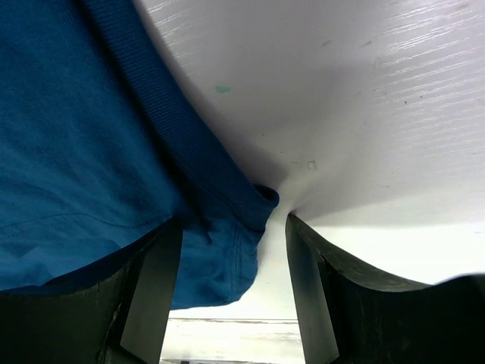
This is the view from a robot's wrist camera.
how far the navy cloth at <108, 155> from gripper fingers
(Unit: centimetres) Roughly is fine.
7 centimetres
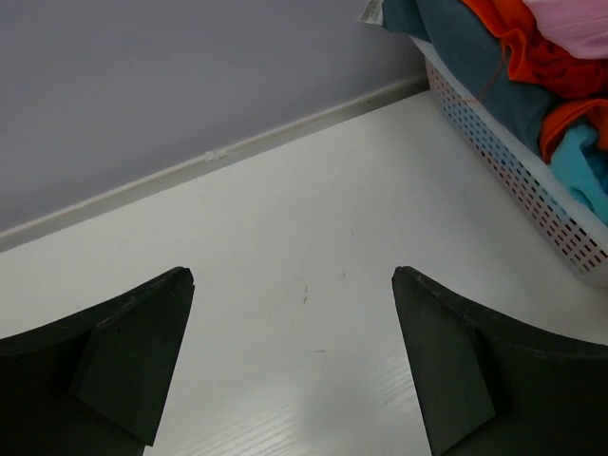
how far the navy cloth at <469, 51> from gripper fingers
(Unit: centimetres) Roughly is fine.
26 centimetres
